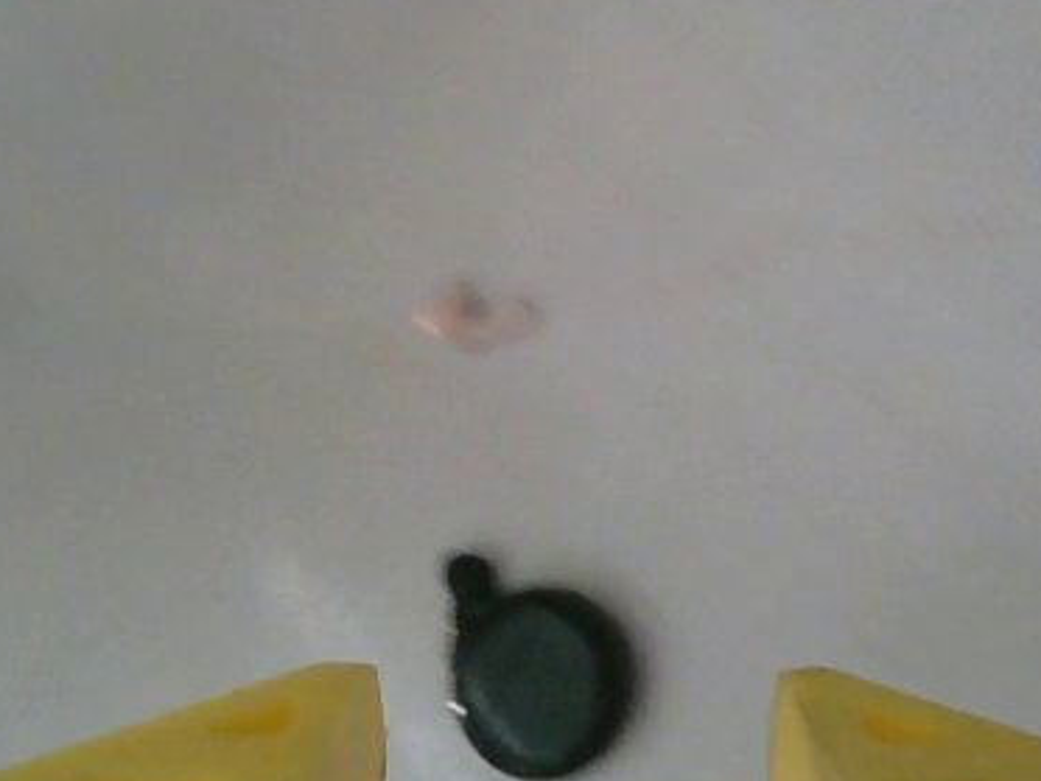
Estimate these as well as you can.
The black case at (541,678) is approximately 4.7 cm in width.
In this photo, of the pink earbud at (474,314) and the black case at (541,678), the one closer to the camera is the black case.
